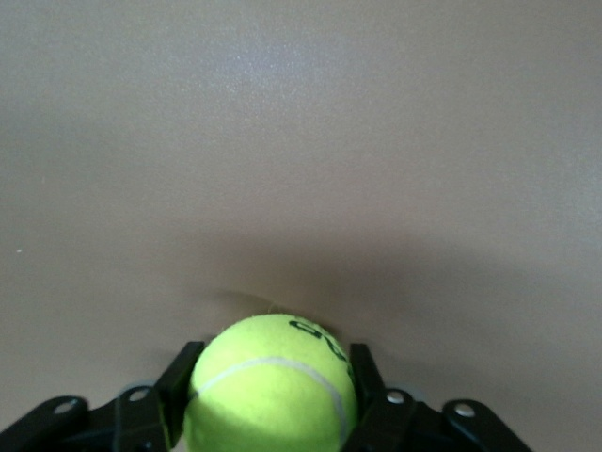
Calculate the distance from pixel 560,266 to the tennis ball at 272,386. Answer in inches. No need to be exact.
5 inches
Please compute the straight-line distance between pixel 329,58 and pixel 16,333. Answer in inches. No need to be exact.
7 inches
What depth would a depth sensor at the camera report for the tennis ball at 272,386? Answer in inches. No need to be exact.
5 inches
